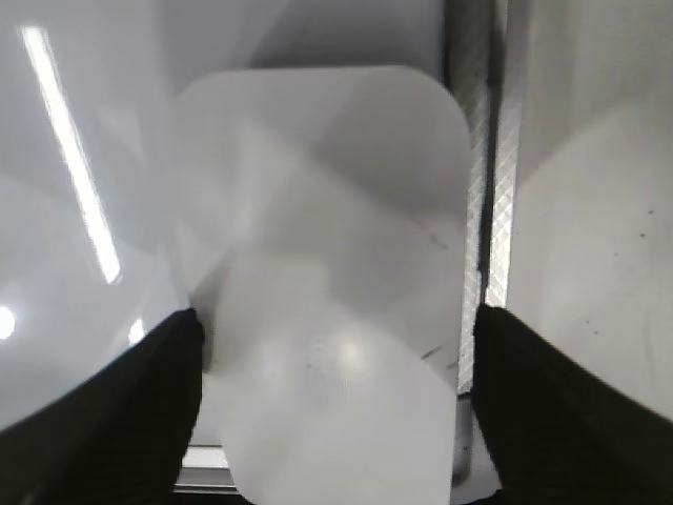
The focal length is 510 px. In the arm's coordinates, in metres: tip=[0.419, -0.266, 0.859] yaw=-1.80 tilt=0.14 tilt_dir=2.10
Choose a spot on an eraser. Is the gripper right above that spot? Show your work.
Eraser: at (325, 283)
Where the gripper would land: (334, 341)
Gap right in the picture ≈ -0.001 m
Gap up in the picture ≈ 0.018 m
Picture right, in the arm's axes = (cos(yaw), sin(yaw)) = (cos(-1.80), sin(-1.80)) = (-0.227, -0.974)
Picture up, in the arm's axes = (-sin(yaw), cos(yaw)) = (0.974, -0.227)
Move = gap right * picture right + gap up * picture up = -0.001 * (-0.227, -0.974) + 0.018 * (0.974, -0.227) = (0.018, -0.003) m
Goal = tip + move = (0.419, -0.266) + (0.018, -0.003) = (0.437, -0.269) m
Length of the move = sqrt(0.018^2 + (-0.003)^2) = 0.018 m
Lined up (within 0.02 m)? 0.018 < 0.02, so yes
